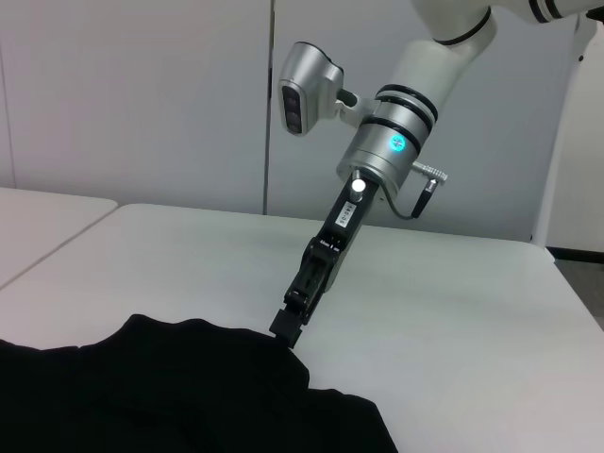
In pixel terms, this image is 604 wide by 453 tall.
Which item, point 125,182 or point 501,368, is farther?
point 125,182

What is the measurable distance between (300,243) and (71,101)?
0.399 metres

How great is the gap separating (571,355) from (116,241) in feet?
1.684

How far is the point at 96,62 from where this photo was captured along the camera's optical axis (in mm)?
811

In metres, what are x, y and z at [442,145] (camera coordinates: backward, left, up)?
(-0.793, -0.201, 0.116)

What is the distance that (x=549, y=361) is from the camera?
0.505 meters

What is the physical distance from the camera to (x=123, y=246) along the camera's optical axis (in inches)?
27.22

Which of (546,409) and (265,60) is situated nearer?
(546,409)

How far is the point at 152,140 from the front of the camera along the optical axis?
2.759ft

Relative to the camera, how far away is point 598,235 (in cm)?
211.9

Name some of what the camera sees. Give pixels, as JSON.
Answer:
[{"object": "little label strip", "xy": [346, 215]}]

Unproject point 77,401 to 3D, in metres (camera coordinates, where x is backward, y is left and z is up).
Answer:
(-0.407, 0.153, -0.120)

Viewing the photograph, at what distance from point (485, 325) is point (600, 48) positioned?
1.712m

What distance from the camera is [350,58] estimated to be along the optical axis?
2.496ft

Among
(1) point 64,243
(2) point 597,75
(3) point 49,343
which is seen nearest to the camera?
(3) point 49,343

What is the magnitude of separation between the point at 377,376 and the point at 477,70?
465 millimetres

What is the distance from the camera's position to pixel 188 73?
799mm

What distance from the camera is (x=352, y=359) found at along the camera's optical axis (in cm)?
49.0
